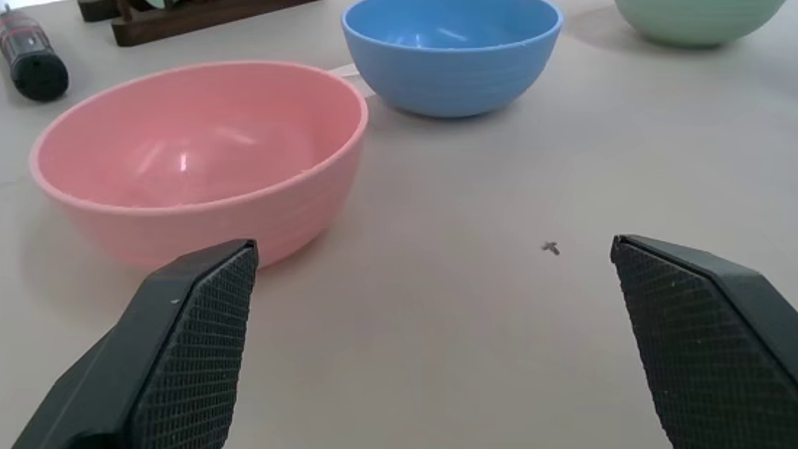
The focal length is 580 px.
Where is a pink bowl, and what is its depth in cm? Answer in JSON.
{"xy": [182, 160], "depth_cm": 31.0}
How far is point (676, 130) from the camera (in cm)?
34.3
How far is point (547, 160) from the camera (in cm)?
32.1
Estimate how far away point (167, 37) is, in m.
0.53
